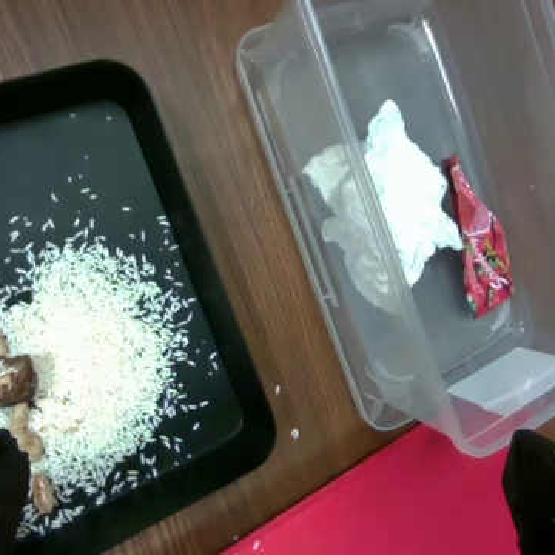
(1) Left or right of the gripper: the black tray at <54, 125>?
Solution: left
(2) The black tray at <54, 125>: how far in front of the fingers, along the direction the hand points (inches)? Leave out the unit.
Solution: 10.2
